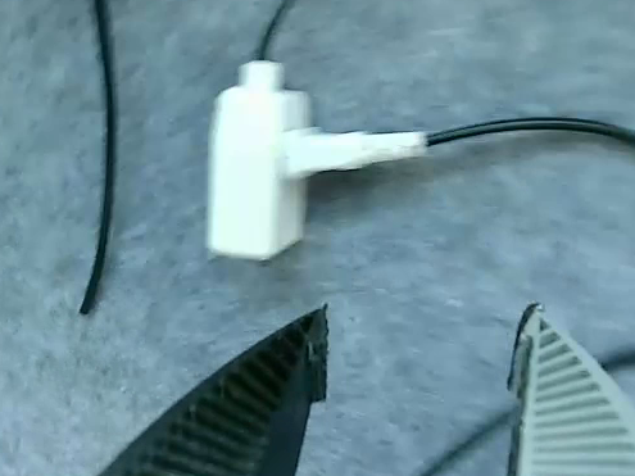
1. How far off is the seated plug seen at (x=353, y=149) from the white block seen at (x=255, y=170)?
a) 0.031 meters
b) 0.015 meters
a
2. How far apart, point to point, are point (x=289, y=41) and point (x=543, y=279)?
a) 0.112 meters
b) 0.247 meters
c) 0.051 meters
a
3. Which of point (x=236, y=380) and the white block seen at (x=255, y=170) is at the front, depth-wise?
a) point (x=236, y=380)
b) the white block seen at (x=255, y=170)
a
